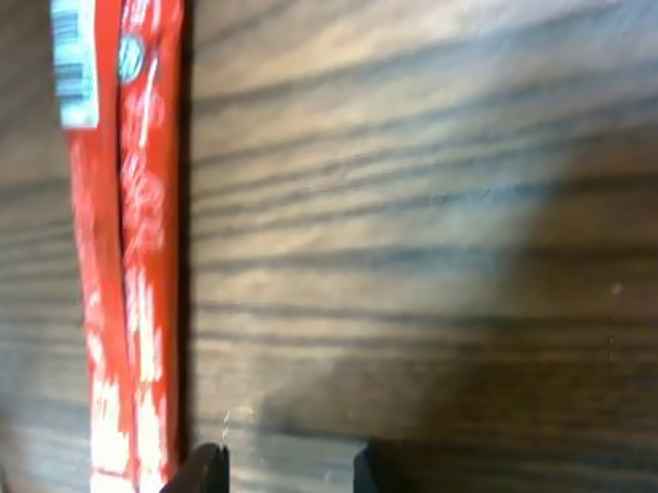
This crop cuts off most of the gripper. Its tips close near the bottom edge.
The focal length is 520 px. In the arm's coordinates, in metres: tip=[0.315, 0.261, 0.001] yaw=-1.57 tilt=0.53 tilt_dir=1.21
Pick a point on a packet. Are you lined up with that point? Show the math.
Packet: pixel (131, 239)
Spot straight below the gripper: (318, 448)
Gap right in the picture: about -0.042 m
Gap up in the picture: about 0.039 m
Picture right, in the arm's axes = (cos(yaw), sin(yaw)) = (cos(-1.57), sin(-1.57)) = (0.001, -1.000)
Picture up, in the arm's axes = (-sin(yaw), cos(yaw)) = (1.000, 0.001)
Move = gap right * picture right + gap up * picture up = -0.042 * (0.001, -1.000) + 0.039 * (1.000, 0.001) = (0.039, 0.042) m
Goal = tip + move = (0.315, 0.261) + (0.039, 0.042) = (0.354, 0.303) m
Length of the move = sqrt(0.039^2 + 0.042^2) = 0.057 m
Lined up (within 0.02 m)? 0.057 >= 0.02, so no
